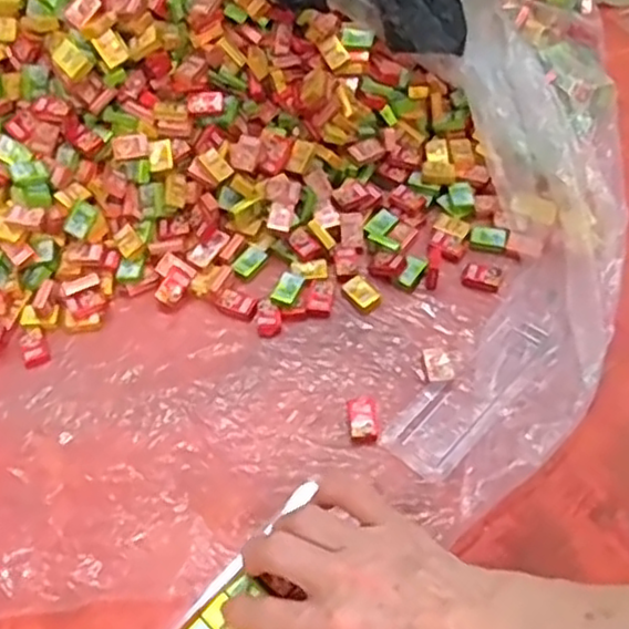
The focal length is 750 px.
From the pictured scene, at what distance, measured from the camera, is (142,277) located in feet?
1.75

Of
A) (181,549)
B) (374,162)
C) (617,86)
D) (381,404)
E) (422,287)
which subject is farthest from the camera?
(617,86)

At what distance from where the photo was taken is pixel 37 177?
517mm

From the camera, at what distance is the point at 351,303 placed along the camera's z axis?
530 mm

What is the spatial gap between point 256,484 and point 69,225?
22.8cm

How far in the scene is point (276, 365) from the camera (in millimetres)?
502

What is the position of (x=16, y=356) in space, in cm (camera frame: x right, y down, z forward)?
(-20.4, 2.8, 50.5)

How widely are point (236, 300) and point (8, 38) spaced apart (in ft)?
0.84

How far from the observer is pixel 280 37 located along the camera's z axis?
567mm

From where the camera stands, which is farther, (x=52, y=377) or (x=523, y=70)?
(x=523, y=70)

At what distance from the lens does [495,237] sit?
1.824 feet

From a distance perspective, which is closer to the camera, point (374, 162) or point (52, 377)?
point (52, 377)

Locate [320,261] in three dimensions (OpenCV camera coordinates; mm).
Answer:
(4, -38, 545)

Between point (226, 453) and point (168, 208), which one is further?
point (168, 208)

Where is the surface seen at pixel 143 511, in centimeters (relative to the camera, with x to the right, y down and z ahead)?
(-10.1, 11.6, 44.4)

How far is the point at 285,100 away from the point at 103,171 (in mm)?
147

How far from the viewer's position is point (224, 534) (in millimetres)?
438

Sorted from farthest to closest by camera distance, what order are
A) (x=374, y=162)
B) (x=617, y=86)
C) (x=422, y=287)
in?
(x=617, y=86), (x=374, y=162), (x=422, y=287)

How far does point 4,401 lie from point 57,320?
0.220 feet

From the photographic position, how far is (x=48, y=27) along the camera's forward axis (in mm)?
525

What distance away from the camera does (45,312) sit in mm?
513

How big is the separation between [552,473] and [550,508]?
0.074ft

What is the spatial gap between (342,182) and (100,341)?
220mm
